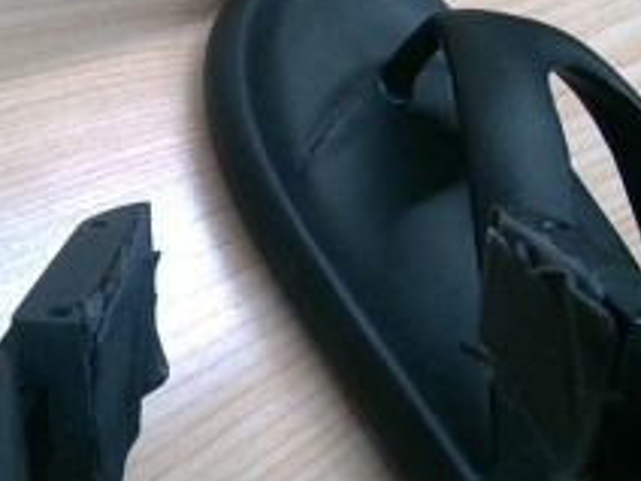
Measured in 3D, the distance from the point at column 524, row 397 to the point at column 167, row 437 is 9.8cm.
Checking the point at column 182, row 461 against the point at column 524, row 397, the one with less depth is the point at column 524, row 397.
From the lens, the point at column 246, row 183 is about 18.3cm away.
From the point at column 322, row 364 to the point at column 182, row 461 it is 4.8cm.
